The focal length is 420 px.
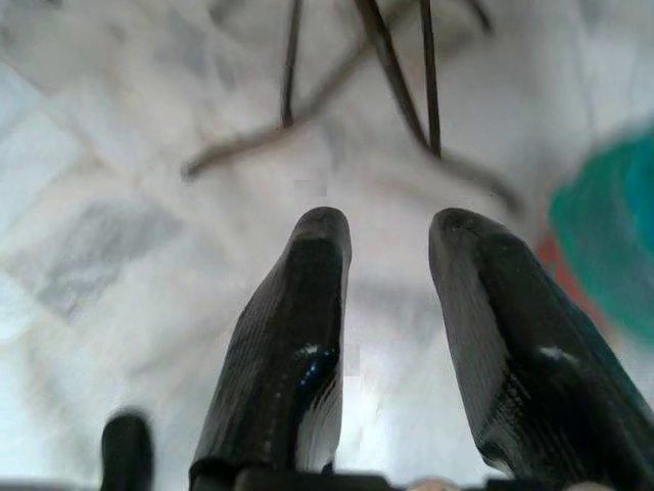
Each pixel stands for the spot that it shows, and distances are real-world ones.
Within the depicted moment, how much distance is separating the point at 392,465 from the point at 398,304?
24.7 cm

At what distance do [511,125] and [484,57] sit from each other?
0.18 metres

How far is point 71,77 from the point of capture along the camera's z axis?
858 mm

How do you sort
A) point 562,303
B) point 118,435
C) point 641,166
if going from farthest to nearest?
1. point 118,435
2. point 641,166
3. point 562,303

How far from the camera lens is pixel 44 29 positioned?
2.949 feet

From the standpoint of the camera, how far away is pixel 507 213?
792mm

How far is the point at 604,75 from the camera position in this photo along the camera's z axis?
88.6cm

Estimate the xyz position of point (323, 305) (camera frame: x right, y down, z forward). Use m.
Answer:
(0.000, 0.009, 0.061)

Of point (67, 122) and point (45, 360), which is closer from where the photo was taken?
point (45, 360)

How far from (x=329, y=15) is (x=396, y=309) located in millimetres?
693

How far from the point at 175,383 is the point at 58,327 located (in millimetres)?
217

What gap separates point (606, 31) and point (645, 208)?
69.8 cm

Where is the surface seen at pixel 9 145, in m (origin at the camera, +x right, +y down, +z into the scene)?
(-0.629, -0.192, 0.810)

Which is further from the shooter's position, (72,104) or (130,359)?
(72,104)

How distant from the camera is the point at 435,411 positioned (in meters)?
0.64

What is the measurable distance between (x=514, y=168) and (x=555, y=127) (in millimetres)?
135

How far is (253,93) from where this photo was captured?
854 mm

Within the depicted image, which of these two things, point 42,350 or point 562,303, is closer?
point 562,303

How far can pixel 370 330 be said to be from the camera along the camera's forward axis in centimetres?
68.4

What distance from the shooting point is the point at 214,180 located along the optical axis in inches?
30.88

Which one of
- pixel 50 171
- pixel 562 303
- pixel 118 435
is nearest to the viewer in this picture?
pixel 562 303

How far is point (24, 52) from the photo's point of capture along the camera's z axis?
876 mm

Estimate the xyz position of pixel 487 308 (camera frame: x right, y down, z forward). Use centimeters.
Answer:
(2.6, 1.0, 6.4)
